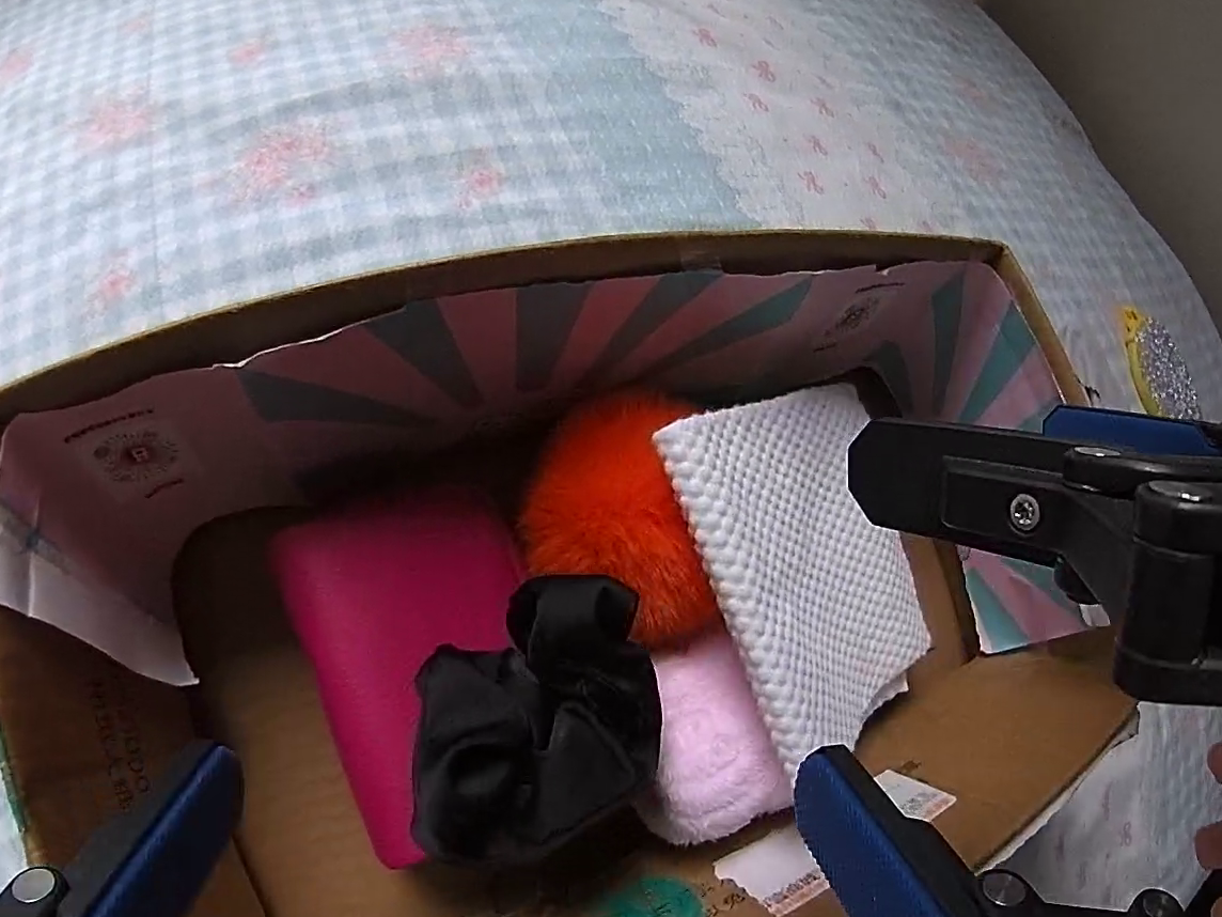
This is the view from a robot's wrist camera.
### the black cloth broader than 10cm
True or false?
False.

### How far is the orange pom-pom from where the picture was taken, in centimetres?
16.3

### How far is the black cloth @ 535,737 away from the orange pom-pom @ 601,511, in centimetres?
6.0

